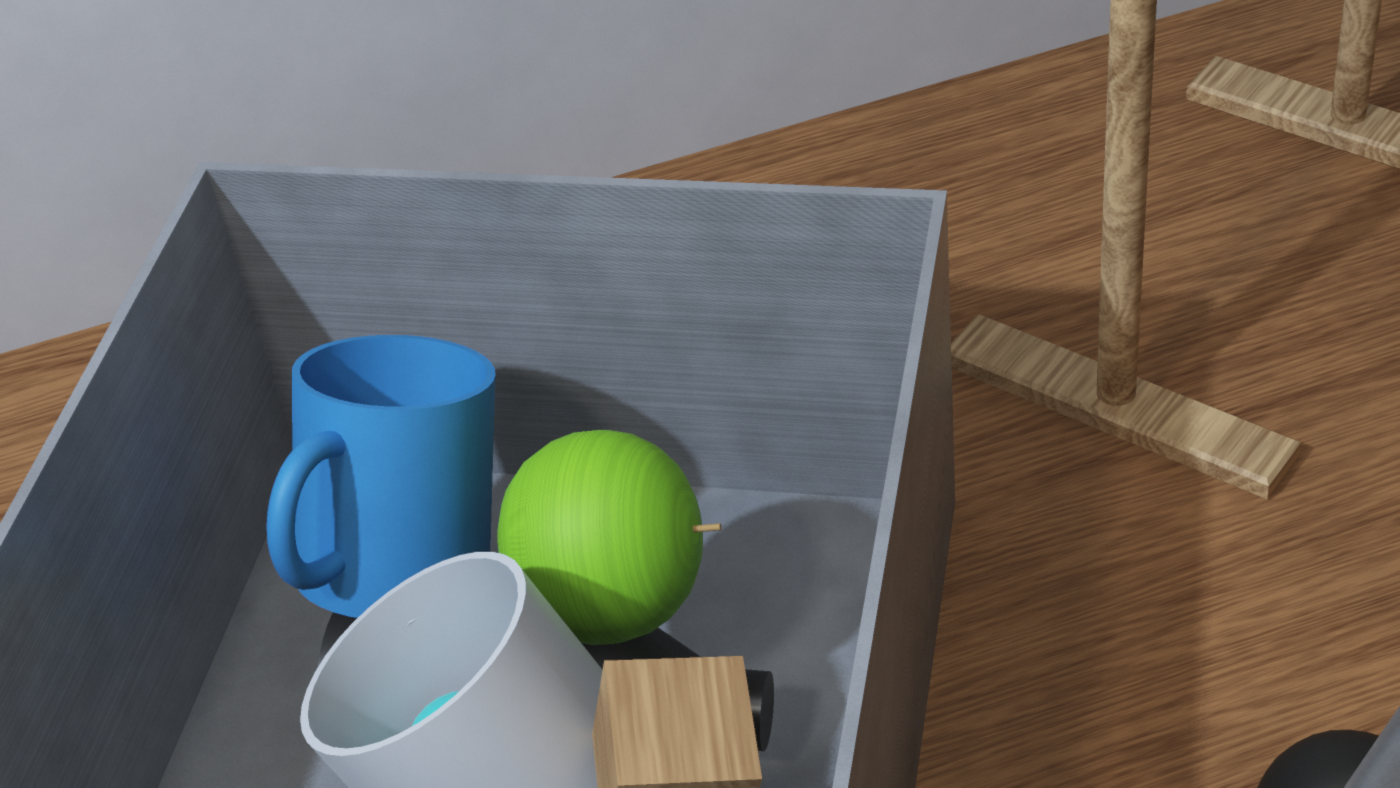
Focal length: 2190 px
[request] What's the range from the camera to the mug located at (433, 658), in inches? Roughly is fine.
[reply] About 30 inches
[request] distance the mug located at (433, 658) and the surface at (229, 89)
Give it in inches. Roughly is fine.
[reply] About 14 inches
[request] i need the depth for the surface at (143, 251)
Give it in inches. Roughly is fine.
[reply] About 42 inches
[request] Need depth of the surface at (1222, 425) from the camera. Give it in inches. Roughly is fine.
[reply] About 37 inches
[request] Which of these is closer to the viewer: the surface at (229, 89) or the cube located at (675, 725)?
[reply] The cube located at (675, 725)
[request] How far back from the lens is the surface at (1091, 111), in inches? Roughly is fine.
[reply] About 44 inches
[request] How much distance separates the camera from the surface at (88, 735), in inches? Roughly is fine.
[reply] About 32 inches
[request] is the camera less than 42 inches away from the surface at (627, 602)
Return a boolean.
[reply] True
